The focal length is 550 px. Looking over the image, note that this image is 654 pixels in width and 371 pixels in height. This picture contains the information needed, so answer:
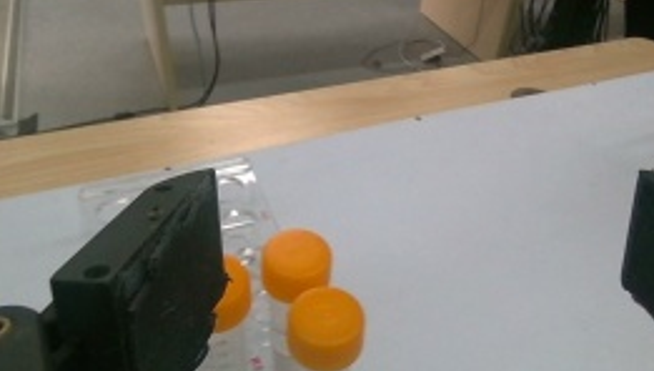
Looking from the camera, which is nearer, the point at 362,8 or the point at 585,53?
the point at 585,53

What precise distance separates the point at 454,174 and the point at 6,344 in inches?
13.90

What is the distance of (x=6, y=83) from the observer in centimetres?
178.6

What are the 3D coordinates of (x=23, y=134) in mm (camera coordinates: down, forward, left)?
(-143, 1579, 841)

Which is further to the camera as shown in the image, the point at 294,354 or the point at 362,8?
the point at 362,8

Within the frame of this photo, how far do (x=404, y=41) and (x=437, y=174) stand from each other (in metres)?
1.874

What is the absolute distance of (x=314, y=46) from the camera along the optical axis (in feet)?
6.826

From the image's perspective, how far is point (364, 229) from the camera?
13.53 inches

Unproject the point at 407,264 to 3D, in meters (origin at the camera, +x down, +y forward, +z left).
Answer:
(0.047, 0.321, -0.048)

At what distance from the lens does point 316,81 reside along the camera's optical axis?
187.2cm

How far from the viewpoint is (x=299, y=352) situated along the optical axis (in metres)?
0.141

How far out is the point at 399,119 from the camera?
48.3cm

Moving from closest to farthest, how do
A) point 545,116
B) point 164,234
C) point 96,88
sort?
1. point 164,234
2. point 545,116
3. point 96,88

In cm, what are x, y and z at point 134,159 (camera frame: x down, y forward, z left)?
(-2.0, 42.2, 14.4)

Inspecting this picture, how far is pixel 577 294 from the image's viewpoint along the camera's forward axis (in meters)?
0.307

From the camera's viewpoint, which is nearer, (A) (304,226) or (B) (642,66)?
(A) (304,226)

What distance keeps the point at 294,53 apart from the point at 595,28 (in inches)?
40.65

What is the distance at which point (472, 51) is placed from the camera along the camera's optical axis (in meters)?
2.049

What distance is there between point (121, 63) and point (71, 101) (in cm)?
27.2

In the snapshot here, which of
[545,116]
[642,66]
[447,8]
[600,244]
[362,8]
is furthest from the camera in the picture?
[362,8]

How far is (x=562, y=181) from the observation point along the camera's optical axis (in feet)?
1.279

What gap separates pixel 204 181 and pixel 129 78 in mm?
1905

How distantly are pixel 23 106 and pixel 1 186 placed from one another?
1.483 meters
